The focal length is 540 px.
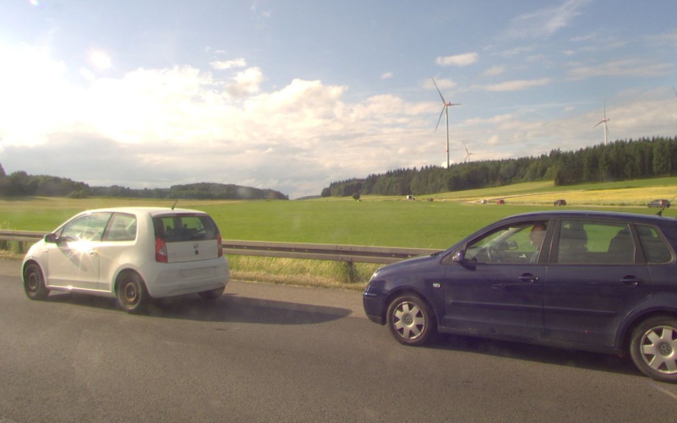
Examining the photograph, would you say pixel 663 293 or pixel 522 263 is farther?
pixel 522 263

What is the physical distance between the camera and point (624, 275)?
4650 millimetres

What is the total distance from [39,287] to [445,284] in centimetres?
673

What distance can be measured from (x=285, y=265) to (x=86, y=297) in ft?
21.3

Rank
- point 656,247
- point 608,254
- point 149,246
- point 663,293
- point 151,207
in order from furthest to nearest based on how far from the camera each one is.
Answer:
1. point 151,207
2. point 149,246
3. point 608,254
4. point 656,247
5. point 663,293

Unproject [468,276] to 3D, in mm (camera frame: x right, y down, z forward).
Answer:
(1324, 631, 5436)

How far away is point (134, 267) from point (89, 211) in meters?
1.57

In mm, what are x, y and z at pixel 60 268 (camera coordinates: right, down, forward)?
(-4287, 834, 8657)

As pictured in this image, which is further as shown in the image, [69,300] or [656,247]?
[69,300]

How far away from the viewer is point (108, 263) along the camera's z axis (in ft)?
26.4

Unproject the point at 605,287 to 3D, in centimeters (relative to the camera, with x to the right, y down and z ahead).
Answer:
(238, 65, 471)

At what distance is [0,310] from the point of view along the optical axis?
794 centimetres

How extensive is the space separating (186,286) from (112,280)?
1089 mm

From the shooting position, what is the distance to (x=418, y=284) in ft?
18.8

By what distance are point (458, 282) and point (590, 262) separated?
1.52m

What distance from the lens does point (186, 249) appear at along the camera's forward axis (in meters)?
7.99

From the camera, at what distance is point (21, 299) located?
9.00 metres

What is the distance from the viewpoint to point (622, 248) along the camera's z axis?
550cm

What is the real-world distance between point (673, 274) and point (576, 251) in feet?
5.15

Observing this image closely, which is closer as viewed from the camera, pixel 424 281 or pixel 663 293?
pixel 663 293

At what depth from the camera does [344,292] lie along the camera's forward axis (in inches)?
375

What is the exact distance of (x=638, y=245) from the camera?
4688 millimetres

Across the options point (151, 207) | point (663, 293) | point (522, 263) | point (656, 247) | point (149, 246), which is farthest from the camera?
point (151, 207)
